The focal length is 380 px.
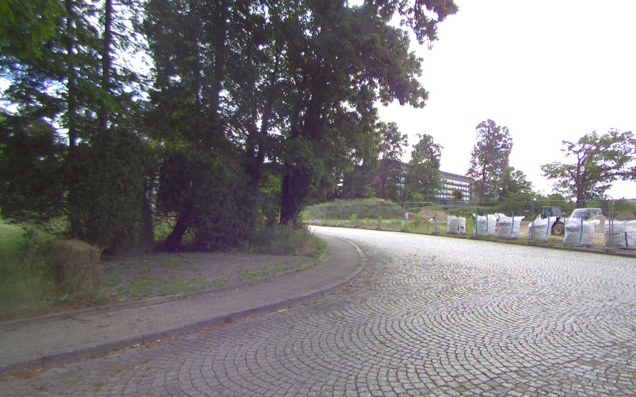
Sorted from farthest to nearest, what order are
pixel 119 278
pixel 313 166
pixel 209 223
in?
pixel 313 166 > pixel 209 223 > pixel 119 278

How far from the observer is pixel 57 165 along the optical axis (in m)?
9.27

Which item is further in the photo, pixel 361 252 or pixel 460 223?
pixel 460 223

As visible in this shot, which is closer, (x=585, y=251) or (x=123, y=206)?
(x=123, y=206)

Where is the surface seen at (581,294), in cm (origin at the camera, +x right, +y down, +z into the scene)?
(493, 172, 676)

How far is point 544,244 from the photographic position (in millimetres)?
16385

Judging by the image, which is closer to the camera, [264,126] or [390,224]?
[264,126]

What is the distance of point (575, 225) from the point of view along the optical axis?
16.1m

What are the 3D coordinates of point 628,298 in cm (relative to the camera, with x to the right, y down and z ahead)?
(548, 169, 632)

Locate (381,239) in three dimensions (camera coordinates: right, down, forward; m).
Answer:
(3.17, 1.95, 18.48)

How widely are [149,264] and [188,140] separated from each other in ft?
19.1

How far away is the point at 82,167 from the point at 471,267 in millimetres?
9958

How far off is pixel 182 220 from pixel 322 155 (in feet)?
22.1

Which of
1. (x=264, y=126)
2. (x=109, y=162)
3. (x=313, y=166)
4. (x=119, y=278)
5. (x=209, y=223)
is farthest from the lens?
(x=264, y=126)

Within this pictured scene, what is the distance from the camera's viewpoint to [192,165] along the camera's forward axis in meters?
11.9

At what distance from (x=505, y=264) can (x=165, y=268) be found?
351 inches

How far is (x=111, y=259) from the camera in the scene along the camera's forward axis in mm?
10161

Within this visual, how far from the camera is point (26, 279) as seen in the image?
20.0 ft

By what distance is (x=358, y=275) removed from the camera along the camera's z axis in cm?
921

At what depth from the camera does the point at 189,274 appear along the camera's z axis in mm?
7934

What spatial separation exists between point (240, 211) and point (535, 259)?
981 cm

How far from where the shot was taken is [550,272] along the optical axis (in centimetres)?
899

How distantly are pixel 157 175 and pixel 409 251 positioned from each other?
8.99 meters
